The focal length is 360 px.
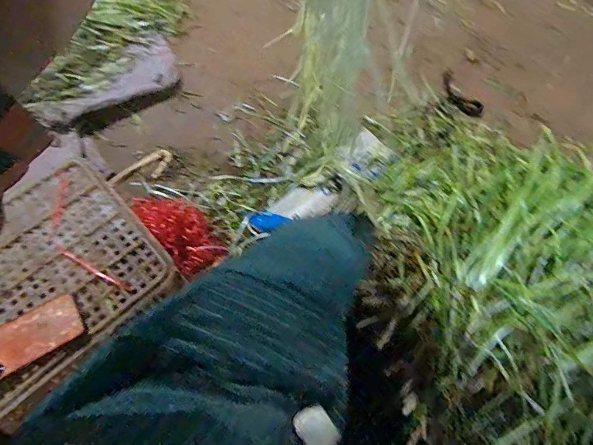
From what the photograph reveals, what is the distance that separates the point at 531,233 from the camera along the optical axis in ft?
1.897

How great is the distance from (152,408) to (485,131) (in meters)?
1.110

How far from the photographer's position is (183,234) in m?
0.813

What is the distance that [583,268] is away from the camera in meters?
0.559

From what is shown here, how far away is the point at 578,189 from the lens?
0.665 meters

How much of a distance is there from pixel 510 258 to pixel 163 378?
500 millimetres

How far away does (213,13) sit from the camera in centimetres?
111.4

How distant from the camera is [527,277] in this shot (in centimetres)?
54.2

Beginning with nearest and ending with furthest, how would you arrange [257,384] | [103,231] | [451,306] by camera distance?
1. [257,384]
2. [451,306]
3. [103,231]

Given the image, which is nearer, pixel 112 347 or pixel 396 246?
pixel 112 347

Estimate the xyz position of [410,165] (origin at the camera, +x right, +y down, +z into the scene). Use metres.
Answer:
(0.251, -0.126, 0.815)

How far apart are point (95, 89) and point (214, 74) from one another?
36.6 centimetres

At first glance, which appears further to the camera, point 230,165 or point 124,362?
point 230,165

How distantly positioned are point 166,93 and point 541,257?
1.027 meters

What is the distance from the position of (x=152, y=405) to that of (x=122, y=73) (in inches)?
41.53

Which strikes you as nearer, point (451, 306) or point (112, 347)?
point (112, 347)

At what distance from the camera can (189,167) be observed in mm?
979

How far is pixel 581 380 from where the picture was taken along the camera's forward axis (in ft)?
1.827

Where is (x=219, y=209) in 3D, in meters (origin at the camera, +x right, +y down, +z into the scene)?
(-0.197, -0.033, 0.911)

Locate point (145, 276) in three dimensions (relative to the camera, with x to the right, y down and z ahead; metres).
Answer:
(-0.246, 0.087, 0.576)

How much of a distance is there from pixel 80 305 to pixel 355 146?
2.302ft

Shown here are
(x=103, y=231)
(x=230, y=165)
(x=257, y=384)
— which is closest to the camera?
(x=257, y=384)

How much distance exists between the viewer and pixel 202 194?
3.077ft
